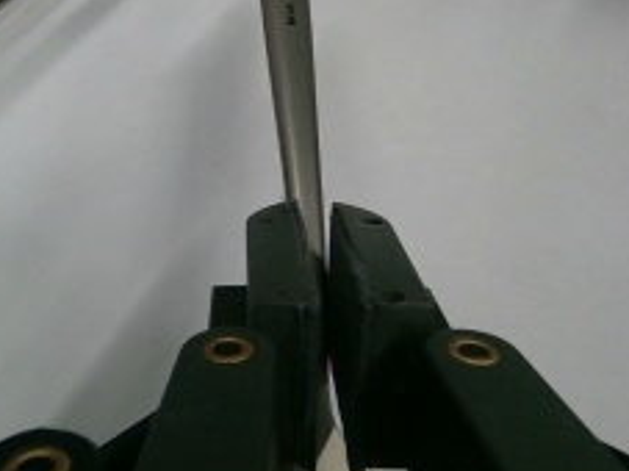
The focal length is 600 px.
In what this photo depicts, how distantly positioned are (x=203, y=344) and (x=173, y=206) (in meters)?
0.094

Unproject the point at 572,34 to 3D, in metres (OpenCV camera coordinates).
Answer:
(0.094, -0.074, 0.226)

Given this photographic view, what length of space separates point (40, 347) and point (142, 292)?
2.7 cm

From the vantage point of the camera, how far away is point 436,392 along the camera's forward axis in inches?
2.75

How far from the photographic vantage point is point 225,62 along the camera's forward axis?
0.188m

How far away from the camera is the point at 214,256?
15.4 centimetres

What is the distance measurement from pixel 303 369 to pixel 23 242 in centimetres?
9.9

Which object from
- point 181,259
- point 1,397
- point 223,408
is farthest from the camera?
point 181,259

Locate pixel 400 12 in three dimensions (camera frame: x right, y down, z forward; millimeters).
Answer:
(30, -80, 215)

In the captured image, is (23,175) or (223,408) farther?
(23,175)

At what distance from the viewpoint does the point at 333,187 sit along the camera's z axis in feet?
0.565

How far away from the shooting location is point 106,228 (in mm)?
152

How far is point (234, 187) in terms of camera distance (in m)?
0.166

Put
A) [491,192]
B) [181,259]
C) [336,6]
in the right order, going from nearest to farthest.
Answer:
[181,259] → [491,192] → [336,6]

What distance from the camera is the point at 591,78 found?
0.708ft

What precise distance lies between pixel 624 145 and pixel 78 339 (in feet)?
0.579

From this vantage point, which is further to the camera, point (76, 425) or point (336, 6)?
point (336, 6)

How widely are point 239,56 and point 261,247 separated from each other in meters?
0.115

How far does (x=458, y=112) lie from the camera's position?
196 mm

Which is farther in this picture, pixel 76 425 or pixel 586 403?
pixel 586 403

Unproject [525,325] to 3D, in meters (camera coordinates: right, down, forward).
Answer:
(0.054, 0.023, 0.162)

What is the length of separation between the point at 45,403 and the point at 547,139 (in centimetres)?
16.4

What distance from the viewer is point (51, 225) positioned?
149mm
